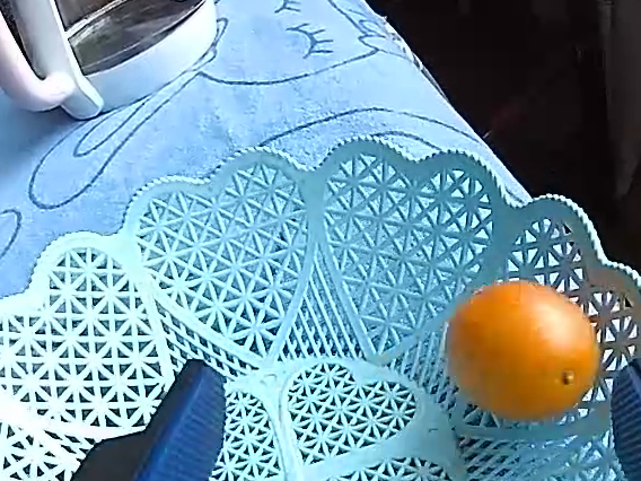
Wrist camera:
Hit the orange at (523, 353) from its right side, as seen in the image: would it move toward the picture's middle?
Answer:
yes
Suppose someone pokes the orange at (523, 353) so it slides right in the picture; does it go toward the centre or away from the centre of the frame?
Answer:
away from the centre
